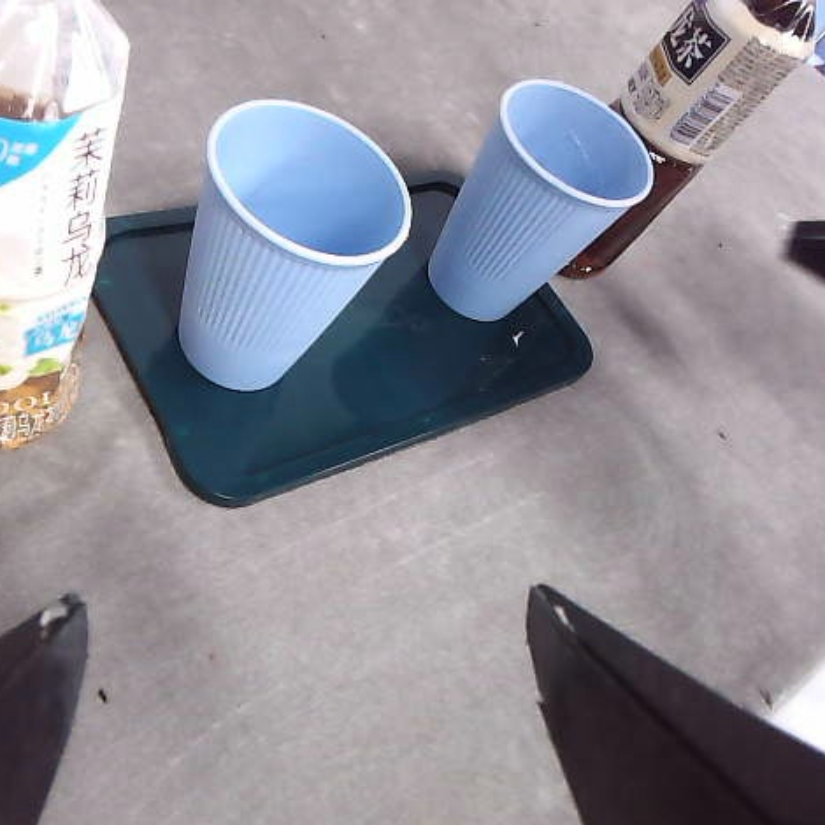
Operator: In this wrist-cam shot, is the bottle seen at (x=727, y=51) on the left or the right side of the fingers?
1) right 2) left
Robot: 1)
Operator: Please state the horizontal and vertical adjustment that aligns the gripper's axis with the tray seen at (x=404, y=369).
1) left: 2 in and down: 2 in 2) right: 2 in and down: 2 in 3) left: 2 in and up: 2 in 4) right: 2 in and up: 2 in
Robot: 2)
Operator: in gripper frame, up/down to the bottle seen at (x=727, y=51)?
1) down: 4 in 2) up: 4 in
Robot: 2)
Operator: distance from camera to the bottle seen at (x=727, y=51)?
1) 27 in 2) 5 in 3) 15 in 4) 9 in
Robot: 3)
